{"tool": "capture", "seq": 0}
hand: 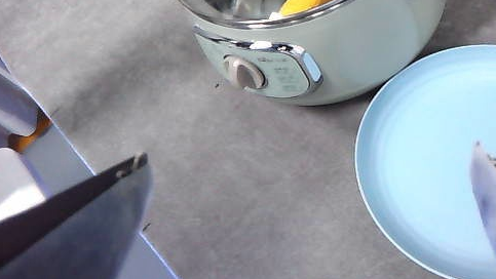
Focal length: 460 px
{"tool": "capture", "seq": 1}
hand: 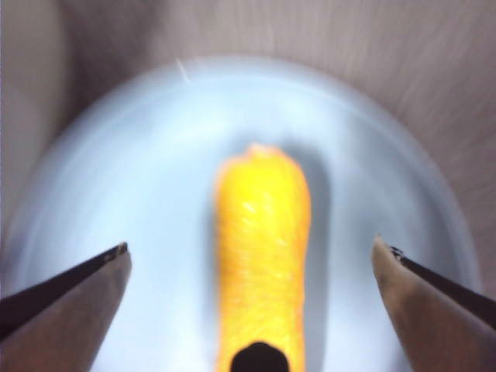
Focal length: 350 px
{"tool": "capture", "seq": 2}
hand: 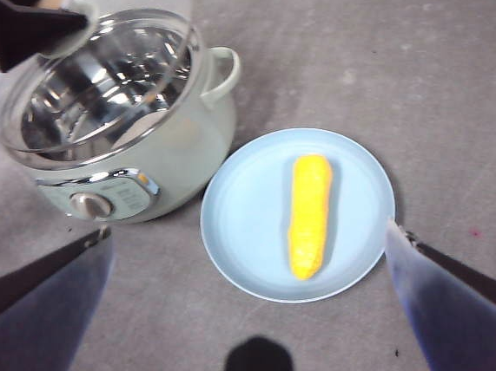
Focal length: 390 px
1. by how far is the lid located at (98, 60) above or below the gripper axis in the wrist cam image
You need 0.012 m up.
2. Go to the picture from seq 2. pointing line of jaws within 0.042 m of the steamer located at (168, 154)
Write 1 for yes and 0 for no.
0
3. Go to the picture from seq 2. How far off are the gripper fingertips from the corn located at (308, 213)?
Estimated at 0.252 m.
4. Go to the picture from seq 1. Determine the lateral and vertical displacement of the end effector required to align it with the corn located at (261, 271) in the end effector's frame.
0.003 m to the right and 0.003 m down, then it's aligned.
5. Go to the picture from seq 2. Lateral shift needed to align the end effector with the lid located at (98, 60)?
Probably 0.194 m to the left.
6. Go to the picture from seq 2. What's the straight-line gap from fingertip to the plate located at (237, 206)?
Distance is 0.309 m.
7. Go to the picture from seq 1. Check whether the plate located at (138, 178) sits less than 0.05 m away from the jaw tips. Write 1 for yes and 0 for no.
0
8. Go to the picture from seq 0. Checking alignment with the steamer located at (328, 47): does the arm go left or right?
That's right.
